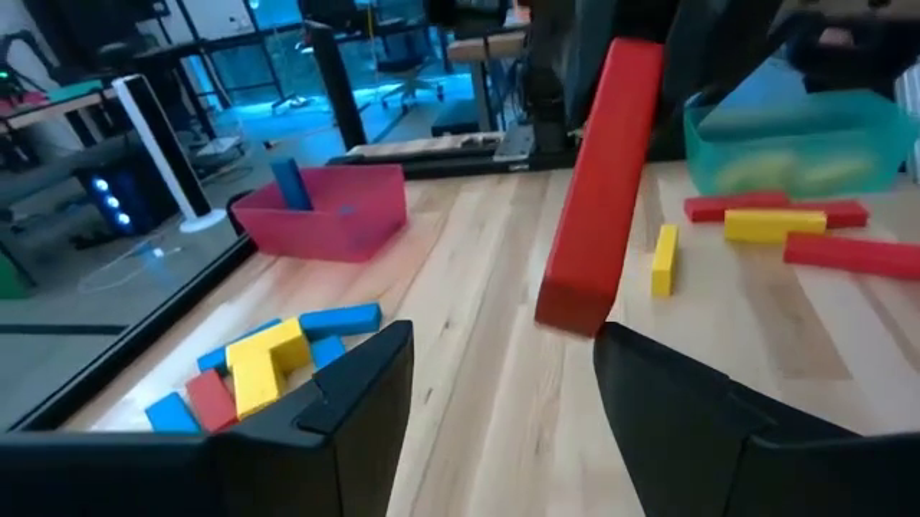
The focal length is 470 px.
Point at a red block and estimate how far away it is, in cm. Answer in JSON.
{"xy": [580, 286], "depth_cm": 9.0}
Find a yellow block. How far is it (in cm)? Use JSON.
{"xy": [752, 224], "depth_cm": 41.3}
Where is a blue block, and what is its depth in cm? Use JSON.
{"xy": [170, 417], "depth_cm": 34.5}
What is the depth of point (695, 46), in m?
0.123
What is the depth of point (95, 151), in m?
2.985
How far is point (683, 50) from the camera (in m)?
0.122
